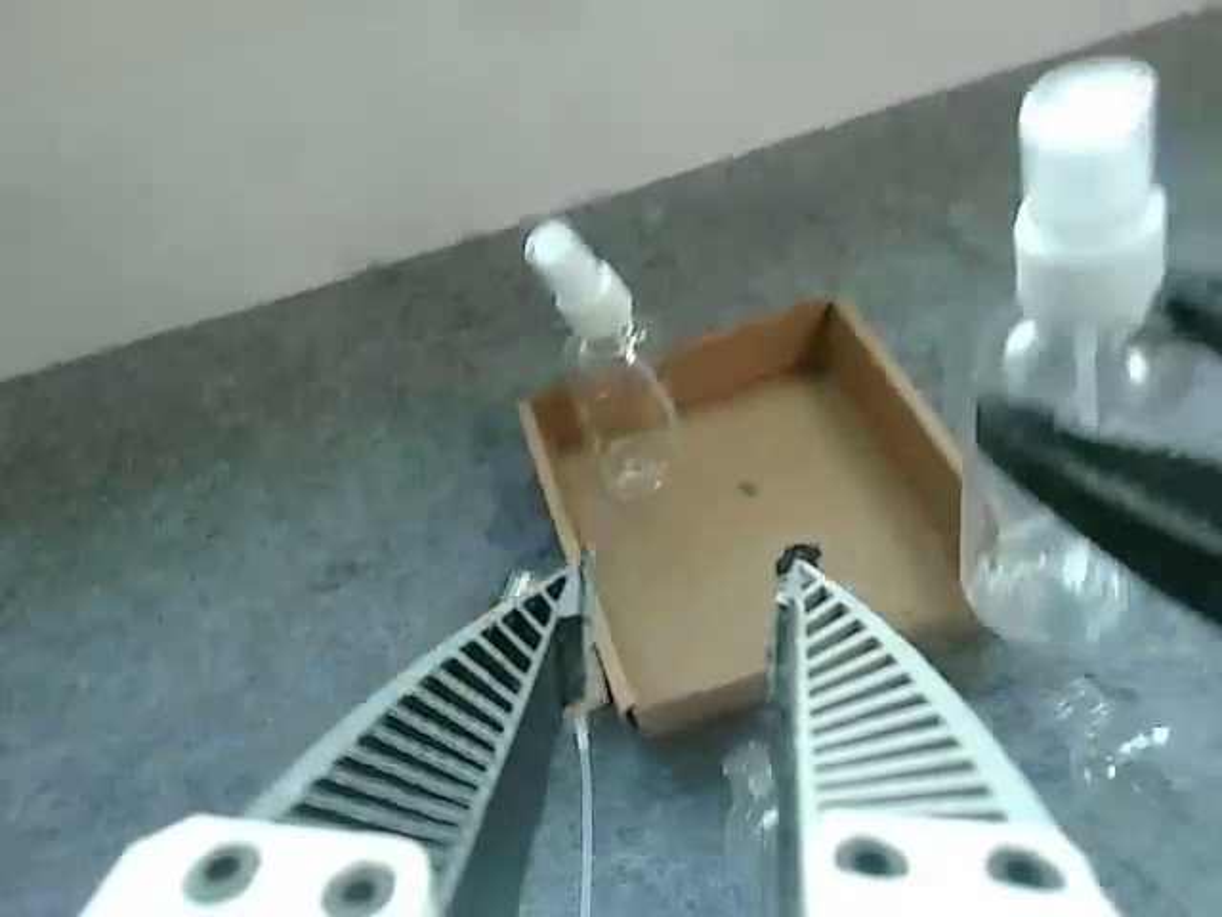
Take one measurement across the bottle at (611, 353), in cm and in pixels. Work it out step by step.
Physical span ≈ 2.8 cm
Edges: (574, 366), (644, 343)
Span in the image = √((644 - 574)² + (366 - 343)²) = 74 px
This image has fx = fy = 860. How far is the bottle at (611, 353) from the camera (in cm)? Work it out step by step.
Depth = focal length · physical span / span in the image = 860 · 2.8 / 74 = 32.5 cm
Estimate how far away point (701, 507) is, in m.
0.377
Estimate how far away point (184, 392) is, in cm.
46.8
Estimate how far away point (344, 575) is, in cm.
38.6
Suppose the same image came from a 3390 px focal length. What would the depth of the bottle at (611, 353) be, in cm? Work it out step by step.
Depth = focal length · physical span / span in the image = 3390 · 2.8 / 74 = 128.3 cm
